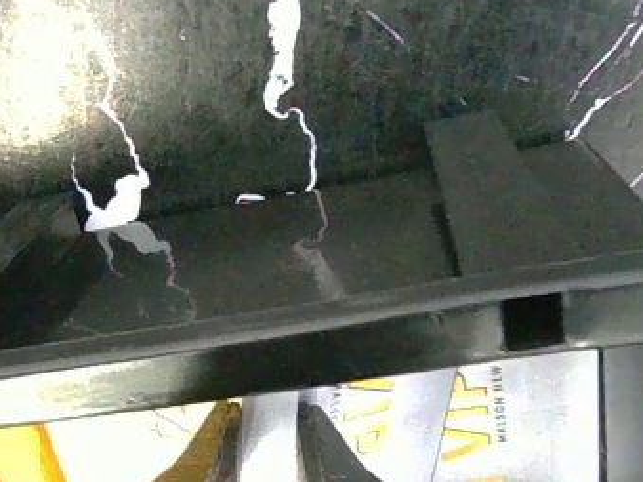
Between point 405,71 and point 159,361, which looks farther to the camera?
point 405,71

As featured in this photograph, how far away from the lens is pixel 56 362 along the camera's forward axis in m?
0.09

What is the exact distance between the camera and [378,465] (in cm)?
17.4

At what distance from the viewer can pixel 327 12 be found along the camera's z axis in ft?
0.49

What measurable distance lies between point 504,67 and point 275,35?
0.05 m

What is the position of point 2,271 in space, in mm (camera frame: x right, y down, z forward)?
(-57, 5, 131)

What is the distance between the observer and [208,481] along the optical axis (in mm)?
97

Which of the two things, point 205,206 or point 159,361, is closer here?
point 159,361

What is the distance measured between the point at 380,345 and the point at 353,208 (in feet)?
0.20

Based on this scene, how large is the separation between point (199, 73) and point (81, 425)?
84 millimetres

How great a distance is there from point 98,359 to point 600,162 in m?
0.10

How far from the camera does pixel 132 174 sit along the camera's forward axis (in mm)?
165

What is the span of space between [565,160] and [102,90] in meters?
0.09

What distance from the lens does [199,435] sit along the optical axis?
0.396 ft

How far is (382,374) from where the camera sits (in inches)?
3.55

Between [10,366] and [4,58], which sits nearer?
[10,366]

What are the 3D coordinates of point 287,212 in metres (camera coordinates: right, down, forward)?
(-0.007, -0.006, 0.155)

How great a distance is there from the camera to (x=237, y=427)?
0.13 m

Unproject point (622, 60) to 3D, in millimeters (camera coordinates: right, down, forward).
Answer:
(58, -35, 152)

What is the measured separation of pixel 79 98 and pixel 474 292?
10.7cm

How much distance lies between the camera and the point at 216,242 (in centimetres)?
14.7
